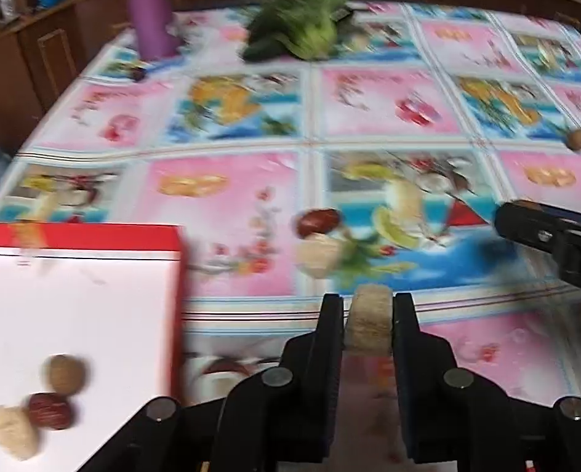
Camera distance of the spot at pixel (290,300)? Approximately 21 cm
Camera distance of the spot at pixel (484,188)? Approximately 26 cm
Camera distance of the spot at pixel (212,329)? Approximately 20 cm
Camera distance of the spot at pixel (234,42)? Approximately 45 cm
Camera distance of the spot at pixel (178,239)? Approximately 21 cm
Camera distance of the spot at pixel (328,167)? Approximately 28 cm
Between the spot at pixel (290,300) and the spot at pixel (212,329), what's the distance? Approximately 5 cm
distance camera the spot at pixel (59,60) Approximately 112 cm
